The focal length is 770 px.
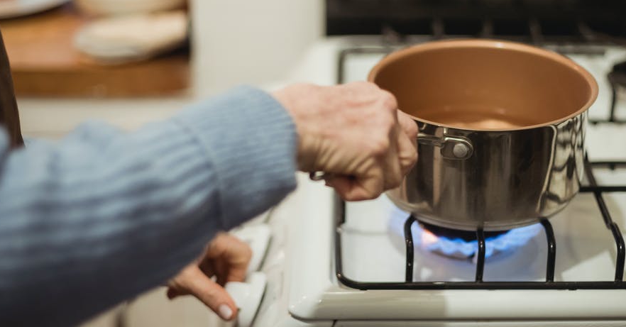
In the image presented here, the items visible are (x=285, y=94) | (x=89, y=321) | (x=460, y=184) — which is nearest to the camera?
(x=89, y=321)

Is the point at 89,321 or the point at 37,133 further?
the point at 37,133

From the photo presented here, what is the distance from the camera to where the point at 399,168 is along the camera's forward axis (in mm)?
537

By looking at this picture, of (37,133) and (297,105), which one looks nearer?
(297,105)

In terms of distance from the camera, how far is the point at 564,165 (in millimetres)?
594

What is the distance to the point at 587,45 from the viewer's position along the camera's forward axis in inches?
38.8

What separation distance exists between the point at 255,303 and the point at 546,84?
0.34 m

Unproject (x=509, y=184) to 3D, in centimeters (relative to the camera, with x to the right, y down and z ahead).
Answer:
(15, 2, 59)

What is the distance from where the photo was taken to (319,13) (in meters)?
1.04

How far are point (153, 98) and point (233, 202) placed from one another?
0.72 meters

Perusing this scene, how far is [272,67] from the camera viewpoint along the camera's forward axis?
42.4 inches

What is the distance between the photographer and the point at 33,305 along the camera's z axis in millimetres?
392

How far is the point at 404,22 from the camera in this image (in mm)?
1023

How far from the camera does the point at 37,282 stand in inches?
15.1

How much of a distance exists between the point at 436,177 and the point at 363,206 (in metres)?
0.16

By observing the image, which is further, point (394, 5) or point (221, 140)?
point (394, 5)

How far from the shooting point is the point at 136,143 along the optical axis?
42cm

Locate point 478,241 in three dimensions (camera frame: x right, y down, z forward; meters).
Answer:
(0.13, 0.06, 0.61)

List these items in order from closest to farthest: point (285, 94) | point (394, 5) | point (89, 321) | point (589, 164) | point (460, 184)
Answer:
point (89, 321), point (285, 94), point (460, 184), point (589, 164), point (394, 5)

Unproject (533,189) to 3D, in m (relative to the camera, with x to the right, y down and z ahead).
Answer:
(0.17, 0.02, 0.59)

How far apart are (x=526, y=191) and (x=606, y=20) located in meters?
0.51

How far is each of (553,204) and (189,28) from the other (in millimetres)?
732

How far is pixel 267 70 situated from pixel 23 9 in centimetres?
45
